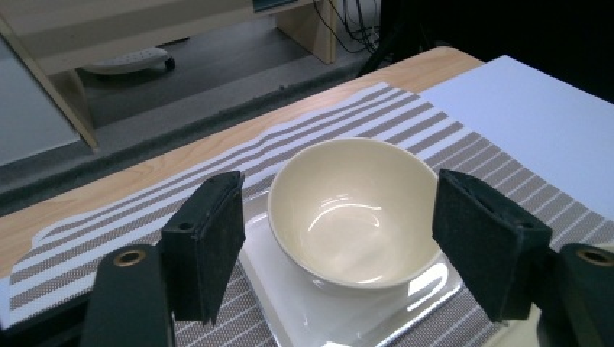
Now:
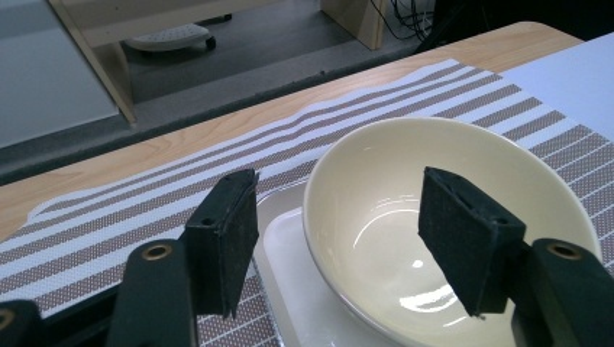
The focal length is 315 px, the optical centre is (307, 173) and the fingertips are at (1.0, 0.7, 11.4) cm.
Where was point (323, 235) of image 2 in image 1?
[285, 231]
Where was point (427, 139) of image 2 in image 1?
[355, 153]
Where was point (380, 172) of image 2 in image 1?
[322, 179]
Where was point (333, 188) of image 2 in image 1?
[289, 194]
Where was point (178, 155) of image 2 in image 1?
[161, 178]
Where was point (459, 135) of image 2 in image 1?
[377, 150]
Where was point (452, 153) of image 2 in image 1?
[373, 164]
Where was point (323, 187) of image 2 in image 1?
[282, 194]
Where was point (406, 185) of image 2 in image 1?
[341, 187]
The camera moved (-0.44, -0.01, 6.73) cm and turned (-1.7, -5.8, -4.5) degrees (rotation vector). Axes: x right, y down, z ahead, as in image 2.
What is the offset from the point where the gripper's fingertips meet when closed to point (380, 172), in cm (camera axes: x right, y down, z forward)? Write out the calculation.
Match in image 1: (322, 179)
Lens distortion: small
Corrected for the turn = (322, 179) rotated by (1.7, 5.8, 4.5) degrees = (354, 172)
Disparity in x = 354 − 380 = -26 px
Pixels from centre = 354 − 307 = 47 px
Depth = (focal length × move right − pixels from centre × move ahead) ÷ disparity = (315 × (-0.44) − 47 × 6.73) ÷ (-26) = (-138.6 − 316.31) ÷ (-26) = -454.91 ÷ (-26) = 17.5 cm
Right of the camera = (x − centre x) × depth ÷ focal length = (380 − 307) × 17.5 ÷ 315 = 4.1 cm
Down from the camera = (y − centre y) × depth ÷ focal length = (172 − 173) × 17.5 ÷ 315 = -0.1 cm
Offset = (right, down, depth) − fingertips = (4.1, -0.1, 17.5) − (1.0, 0.7, 11.4) = (3.1, -0.8, 6.1) cm
Would the fingertips close on that exact spot? no
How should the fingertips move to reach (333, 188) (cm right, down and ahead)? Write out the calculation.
Match in image 1: (289, 194)
Lens distortion: small
Corrected for the turn = (289, 194) rotated by (1.7, 5.8, 4.5) degrees = (320, 184)
Disparity in x = 320 − 333 = -13 px
Pixels from centre = 320 − 307 = 13 px
Depth = (focal length × move right − pixels from centre × move ahead) ÷ disparity = (315 × (-0.44) − 13 × 6.73) ÷ (-13) = (-138.6 − 87.49) ÷ (-13) = -226.09 ÷ (-13) = 17.4 cm
Right of the camera = (x − centre x) × depth ÷ focal length = (333 − 307) × 17.4 ÷ 315 = 1.4 cm
Down from the camera = (y − centre y) × depth ÷ focal length = (188 − 173) × 17.4 ÷ 315 = 0.8 cm
Offset = (right, down, depth) − fingertips = (1.4, 0.8, 17.4) − (1.0, 0.7, 11.4) = (0.4, 0.1, 6.0) cm
Would the fingertips close on that exact spot? no
